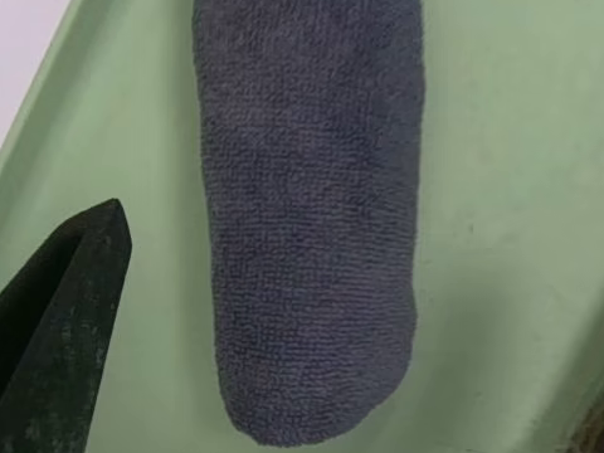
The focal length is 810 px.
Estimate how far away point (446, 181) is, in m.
0.211
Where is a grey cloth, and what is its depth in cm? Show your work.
Location: (307, 10)
Edge pixels: (202, 157), (417, 147)
Size in the image = sqrt((417 - 202)^2 + (157 - 147)^2) = 215 px
Actual size: about 4.7 cm
Distance = focal length * actual size / size in the image = 810 * 4.7 / 215 = 17.7 cm
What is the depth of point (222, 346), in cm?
17.8
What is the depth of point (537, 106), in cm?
20.7
